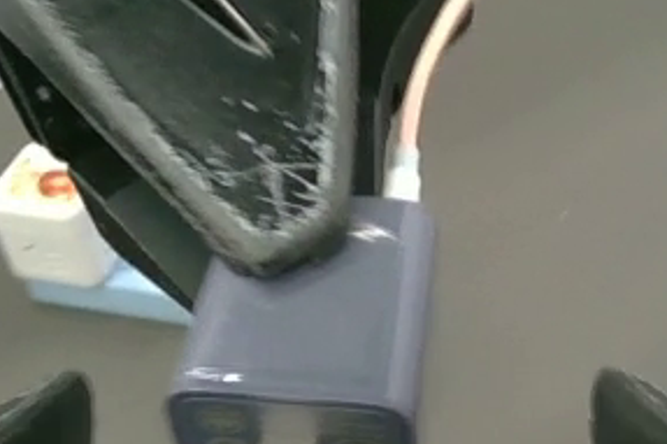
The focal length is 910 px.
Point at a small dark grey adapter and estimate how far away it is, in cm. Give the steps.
Pixel: (296, 394)
Edges: (168, 403), (414, 417)
Span in pixels = sqrt((414 - 168)**2 + (417 - 403)**2) = 246 px
Real span ~ 2.7 cm
Depth = focal length * real span / span in pixels = 910 * 2.7 / 246 = 10.0 cm
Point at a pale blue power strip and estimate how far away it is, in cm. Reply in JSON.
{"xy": [128, 296], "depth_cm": 50.8}
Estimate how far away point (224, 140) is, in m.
0.114
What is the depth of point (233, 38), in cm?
12.5
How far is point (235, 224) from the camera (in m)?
0.106
